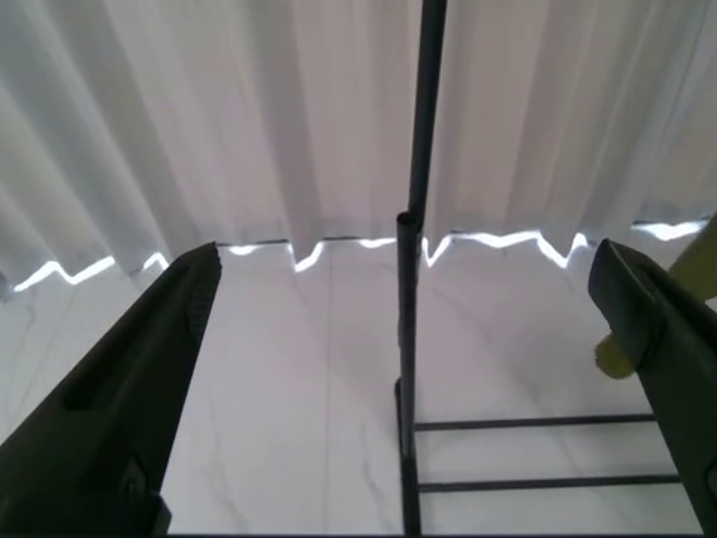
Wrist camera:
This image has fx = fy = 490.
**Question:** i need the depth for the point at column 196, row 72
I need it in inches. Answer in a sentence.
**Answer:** That's 45.4 inches.

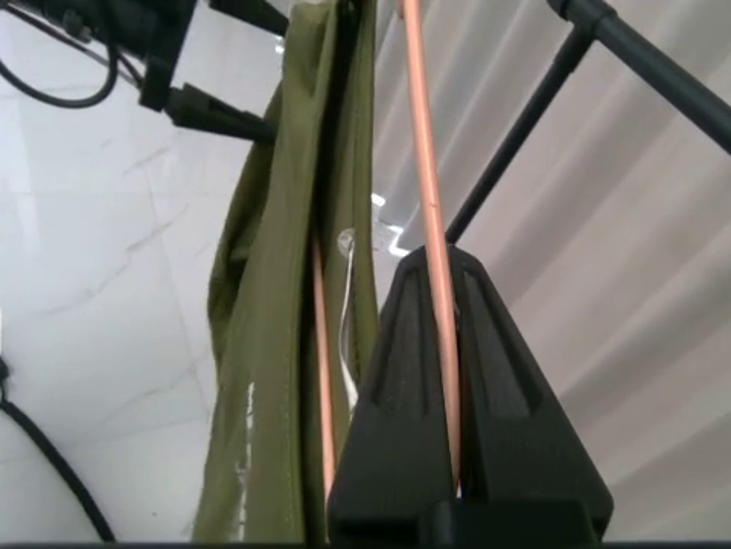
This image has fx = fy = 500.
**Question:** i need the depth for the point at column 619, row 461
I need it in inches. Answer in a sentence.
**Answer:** That's 48.5 inches.

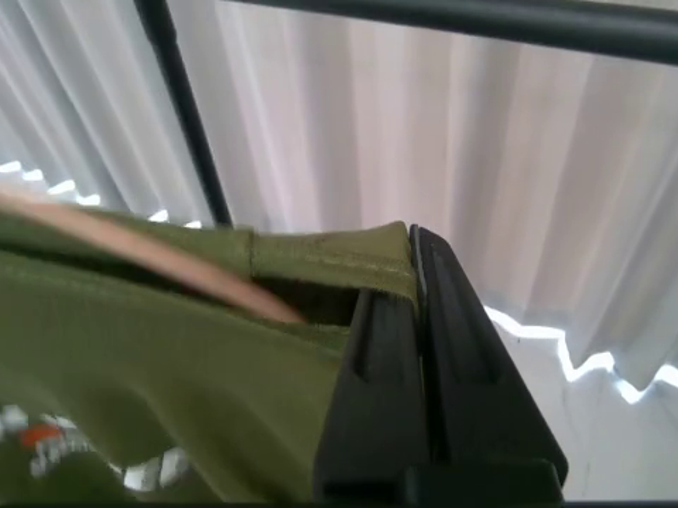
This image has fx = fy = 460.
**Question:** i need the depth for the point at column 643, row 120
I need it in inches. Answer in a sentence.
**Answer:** That's 33.8 inches.

